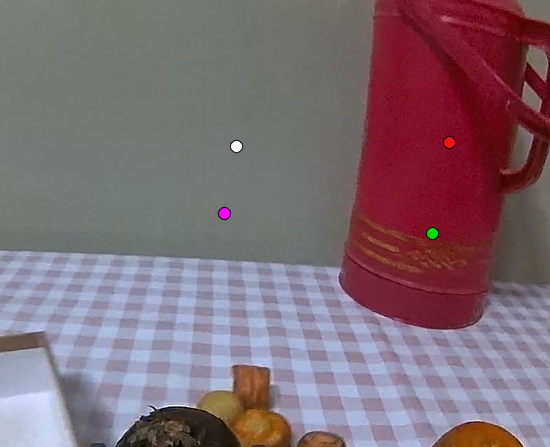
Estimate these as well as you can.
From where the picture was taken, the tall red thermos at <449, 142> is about 41.6 cm away.
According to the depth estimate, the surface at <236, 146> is 54.8 cm from the camera.
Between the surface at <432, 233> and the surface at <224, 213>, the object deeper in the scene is the surface at <224, 213>.
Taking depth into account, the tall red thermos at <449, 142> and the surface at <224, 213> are 25.8 cm apart.
